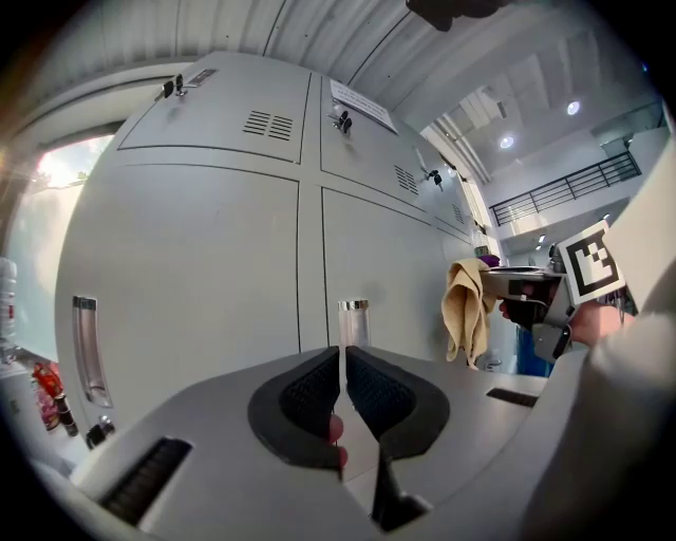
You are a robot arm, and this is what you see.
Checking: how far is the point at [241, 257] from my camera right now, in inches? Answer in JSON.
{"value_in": 5.3}
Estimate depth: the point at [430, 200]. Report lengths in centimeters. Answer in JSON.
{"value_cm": 35.5}
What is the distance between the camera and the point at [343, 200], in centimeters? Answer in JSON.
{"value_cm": 20.9}
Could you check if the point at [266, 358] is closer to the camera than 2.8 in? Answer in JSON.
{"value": false}
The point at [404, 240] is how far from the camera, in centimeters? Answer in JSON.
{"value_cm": 25.7}
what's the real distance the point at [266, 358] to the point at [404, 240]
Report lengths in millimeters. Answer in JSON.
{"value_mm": 255}
